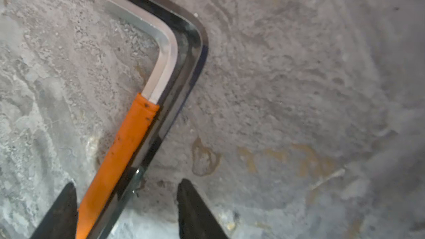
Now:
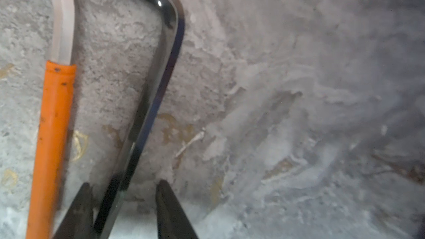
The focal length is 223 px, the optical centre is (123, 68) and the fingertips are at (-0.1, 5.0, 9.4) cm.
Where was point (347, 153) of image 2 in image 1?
out of view
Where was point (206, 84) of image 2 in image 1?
[353, 122]
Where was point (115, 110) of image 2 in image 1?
[252, 134]
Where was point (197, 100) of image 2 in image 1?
[341, 137]
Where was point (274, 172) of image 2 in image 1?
[424, 225]
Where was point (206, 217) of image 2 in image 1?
out of view
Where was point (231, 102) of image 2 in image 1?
[380, 144]
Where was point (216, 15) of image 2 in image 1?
[371, 56]
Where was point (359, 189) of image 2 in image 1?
out of view
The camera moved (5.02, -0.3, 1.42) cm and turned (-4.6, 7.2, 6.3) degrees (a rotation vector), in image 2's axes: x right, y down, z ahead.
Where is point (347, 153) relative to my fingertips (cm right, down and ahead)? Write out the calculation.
Same point in image 1: out of view, so can't triangulate
Depth: about 9.0 cm
Right of the camera: about 9.2 cm
Down from the camera: about 3.3 cm
Offset = (right, down, depth) - fingertips = (9.2, 3.3, 9.0) - (-0.1, 5.0, 9.4) = (9.3, -1.7, -0.4) cm
Between the fingers? no
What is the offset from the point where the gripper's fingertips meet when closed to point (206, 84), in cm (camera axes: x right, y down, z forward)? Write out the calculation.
Same point in image 1: (353, 122)
Lens distortion: small
Corrected for the turn = (353, 122) rotated by (4.6, -7.2, -6.3) degrees = (302, 78)
Disparity in x = 302 - 206 = 96 px
Pixels from centre = 302 - 123 = 179 px
Depth = (focal length * move right - pixels from centre * move ahead) / disparity = (223 * 5.02 - 179 * 1.42) / 96 = (1119.46 - 254.18) / 96 = 865.28 / 96 = 9.0 cm
Right of the camera = (x - centre x) * depth / focal length = (206 - 123) * 9.0 / 223 = 3.3 cm
Down from the camera = (y - centre y) * depth / focal length = (84 - 68) * 9.0 / 223 = 0.6 cm
Offset = (right, down, depth) - fingertips = (3.3, 0.6, 9.0) - (-0.1, 5.0, 9.4) = (3.4, -4.4, -0.4) cm
Between the fingers? no
